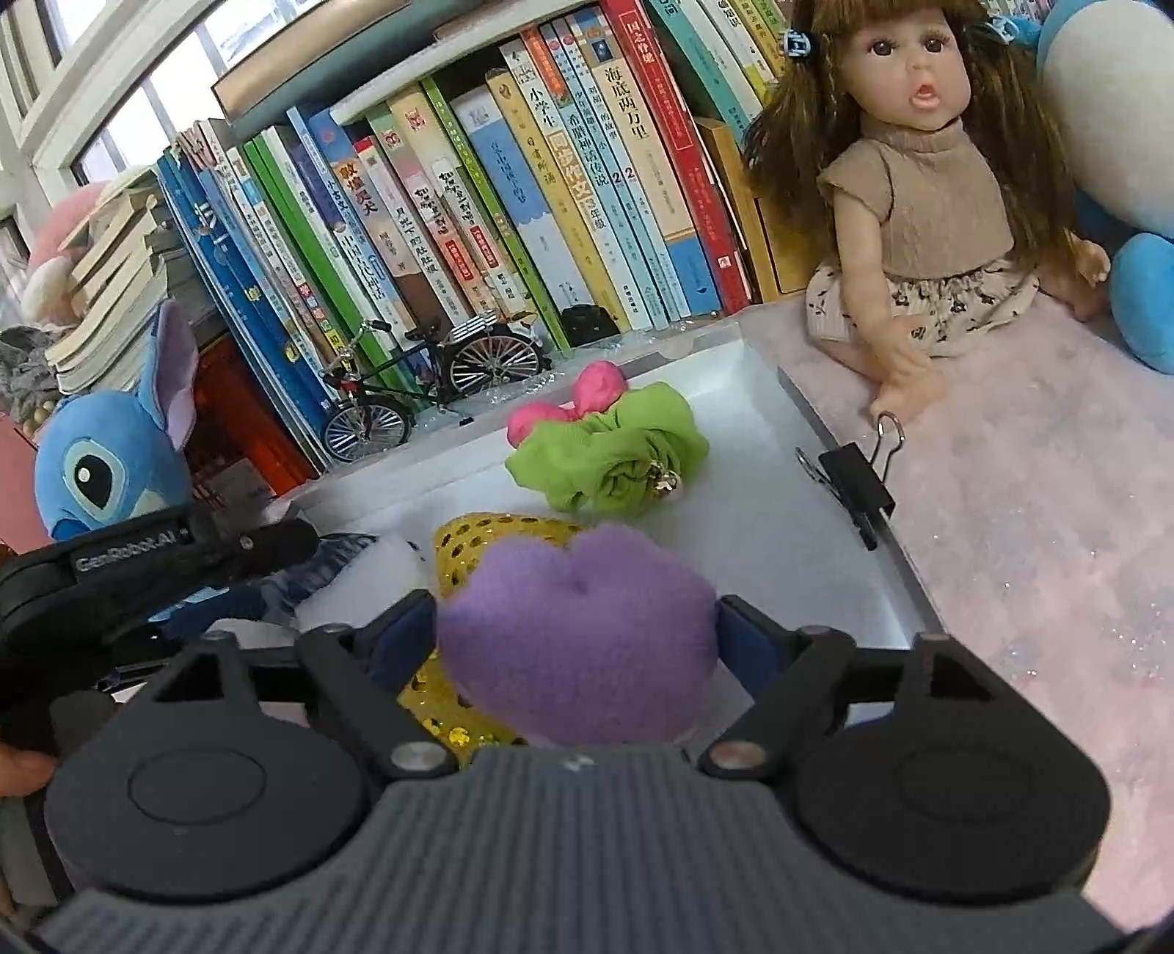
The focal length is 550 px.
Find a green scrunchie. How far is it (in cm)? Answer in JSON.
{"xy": [601, 461], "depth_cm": 20.3}
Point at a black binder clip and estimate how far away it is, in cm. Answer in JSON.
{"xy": [853, 481], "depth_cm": 16.4}
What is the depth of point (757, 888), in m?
0.039
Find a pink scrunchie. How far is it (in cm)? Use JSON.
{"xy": [601, 385], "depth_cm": 26.2}
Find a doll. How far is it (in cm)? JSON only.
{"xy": [907, 140], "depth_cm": 19.6}
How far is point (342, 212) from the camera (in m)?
0.320
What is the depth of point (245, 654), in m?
0.084
